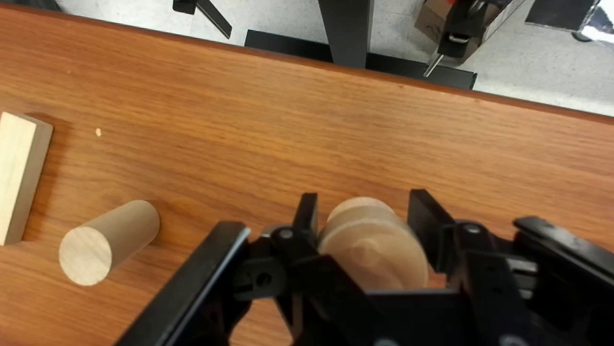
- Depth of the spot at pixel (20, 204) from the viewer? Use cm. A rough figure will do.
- 26 cm
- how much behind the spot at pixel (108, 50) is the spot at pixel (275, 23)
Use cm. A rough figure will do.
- 78 cm
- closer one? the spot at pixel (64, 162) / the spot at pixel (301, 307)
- The spot at pixel (301, 307)
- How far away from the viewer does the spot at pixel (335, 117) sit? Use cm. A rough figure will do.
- 24 cm
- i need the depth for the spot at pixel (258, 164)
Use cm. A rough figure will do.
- 24 cm
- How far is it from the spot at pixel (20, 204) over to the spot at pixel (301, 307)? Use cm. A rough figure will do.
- 26 cm
